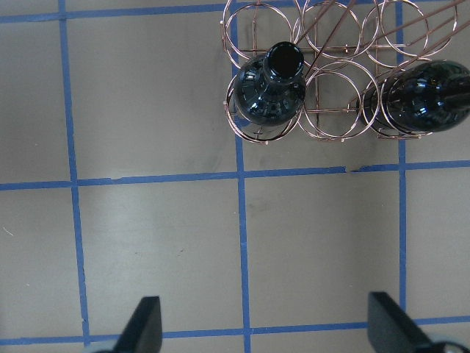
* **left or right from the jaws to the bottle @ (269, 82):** right
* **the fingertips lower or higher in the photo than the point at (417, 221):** lower
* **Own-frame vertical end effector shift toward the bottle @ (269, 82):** up
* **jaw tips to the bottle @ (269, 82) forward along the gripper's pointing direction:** 0.107 m
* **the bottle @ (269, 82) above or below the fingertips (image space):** above
